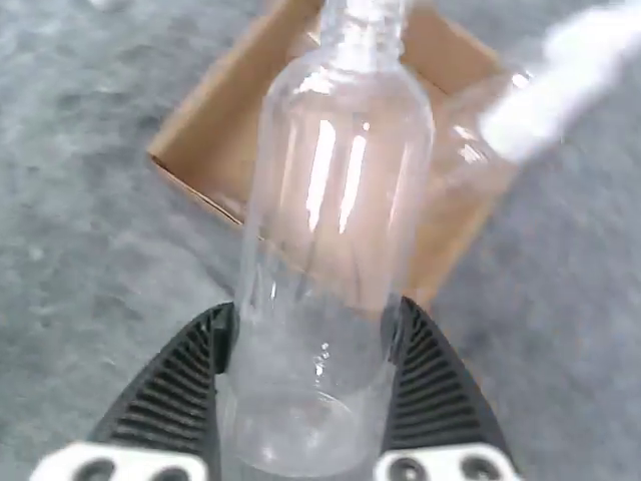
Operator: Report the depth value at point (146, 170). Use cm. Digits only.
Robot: 26.2
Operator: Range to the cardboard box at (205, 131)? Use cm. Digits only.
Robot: 25.9
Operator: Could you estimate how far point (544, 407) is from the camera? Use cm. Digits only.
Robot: 27.1
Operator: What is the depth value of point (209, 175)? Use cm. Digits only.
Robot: 27.1
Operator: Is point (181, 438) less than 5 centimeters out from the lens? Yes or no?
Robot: No
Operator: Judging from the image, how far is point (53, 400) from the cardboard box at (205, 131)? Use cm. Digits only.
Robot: 16.6
